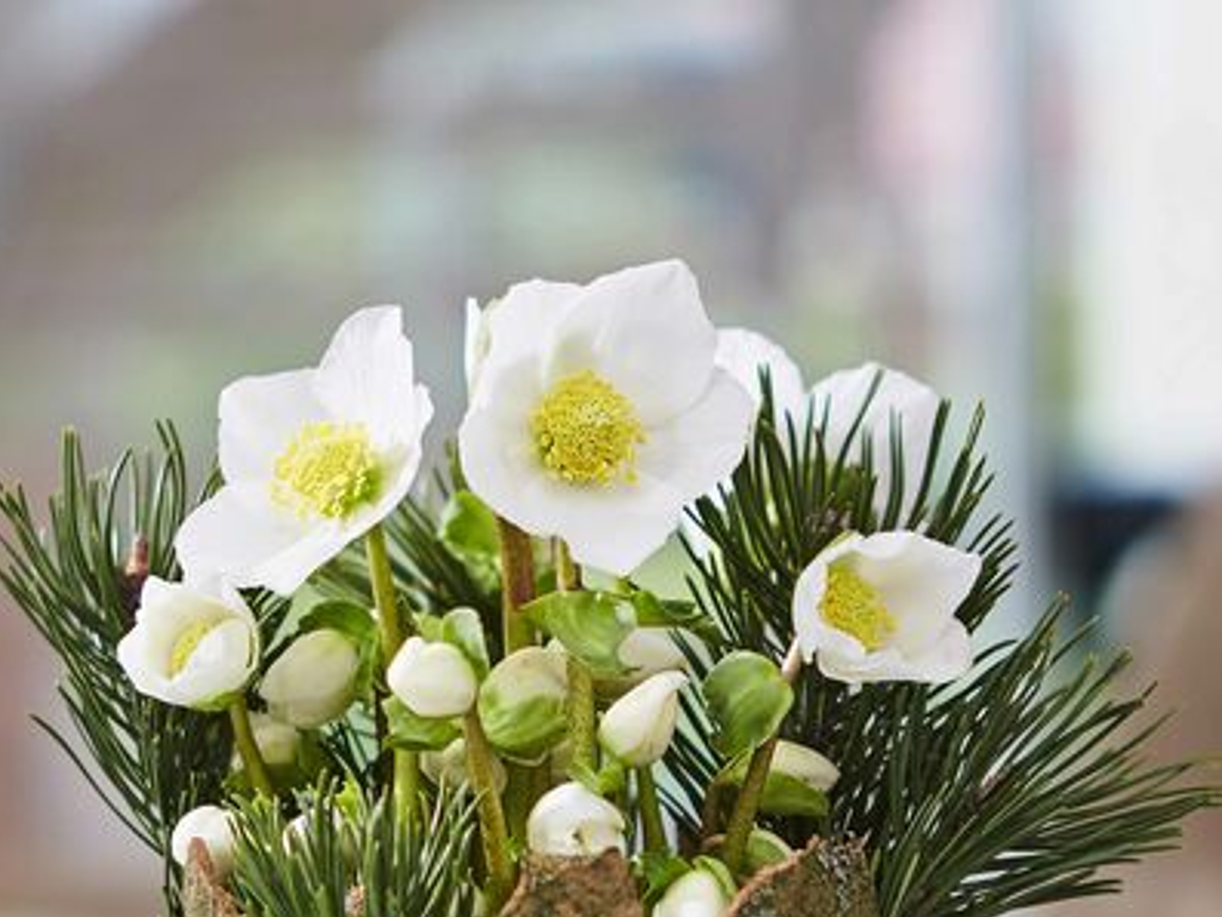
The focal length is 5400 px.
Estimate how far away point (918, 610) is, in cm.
129.2
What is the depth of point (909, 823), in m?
1.327
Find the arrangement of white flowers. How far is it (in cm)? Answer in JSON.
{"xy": [577, 641], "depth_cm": 128.1}
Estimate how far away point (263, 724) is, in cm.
135.0
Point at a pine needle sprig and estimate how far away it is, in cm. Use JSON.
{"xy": [93, 620], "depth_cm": 136.4}
